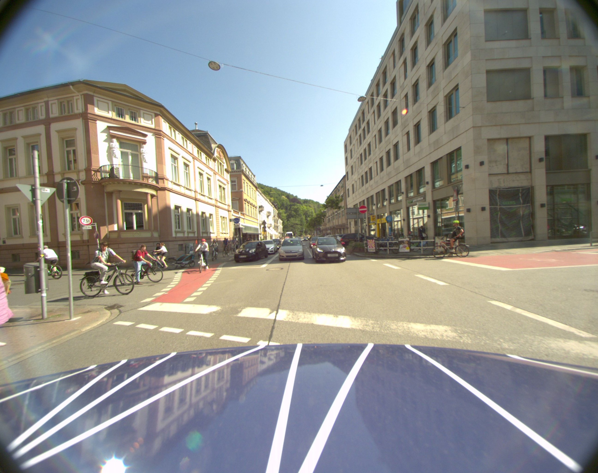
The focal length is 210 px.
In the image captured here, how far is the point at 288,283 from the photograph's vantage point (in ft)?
24.7

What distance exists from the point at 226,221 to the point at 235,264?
17.5 meters

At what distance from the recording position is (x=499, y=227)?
15.5m

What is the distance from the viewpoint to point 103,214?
46.2 ft

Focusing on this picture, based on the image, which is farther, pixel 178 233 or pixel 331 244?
pixel 178 233

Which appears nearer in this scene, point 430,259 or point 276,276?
point 276,276

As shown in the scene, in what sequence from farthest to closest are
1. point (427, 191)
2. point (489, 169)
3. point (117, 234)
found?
point (427, 191) → point (489, 169) → point (117, 234)

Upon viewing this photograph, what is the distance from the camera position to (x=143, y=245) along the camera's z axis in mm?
14479

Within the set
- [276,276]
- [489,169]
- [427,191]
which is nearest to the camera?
[276,276]

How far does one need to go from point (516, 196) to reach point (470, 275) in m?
13.9

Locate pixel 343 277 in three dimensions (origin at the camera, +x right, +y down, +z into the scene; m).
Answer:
(1.65, 1.46, 7.90)

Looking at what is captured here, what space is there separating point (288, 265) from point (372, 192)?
95.7 ft

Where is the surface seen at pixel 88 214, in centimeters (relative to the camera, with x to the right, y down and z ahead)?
(-1393, -162, 1380)

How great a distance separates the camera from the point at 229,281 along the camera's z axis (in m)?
8.49

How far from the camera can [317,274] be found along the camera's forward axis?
28.5 ft

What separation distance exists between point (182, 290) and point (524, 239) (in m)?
22.4

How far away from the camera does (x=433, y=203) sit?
20380 millimetres

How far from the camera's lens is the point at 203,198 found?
23.3 meters

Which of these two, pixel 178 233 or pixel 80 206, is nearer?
pixel 80 206

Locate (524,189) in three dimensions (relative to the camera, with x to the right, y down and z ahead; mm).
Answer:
(16630, -3608, 15564)

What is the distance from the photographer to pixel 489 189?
15.5 m

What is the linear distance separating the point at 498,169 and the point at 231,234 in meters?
30.3

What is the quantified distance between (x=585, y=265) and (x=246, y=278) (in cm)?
1315
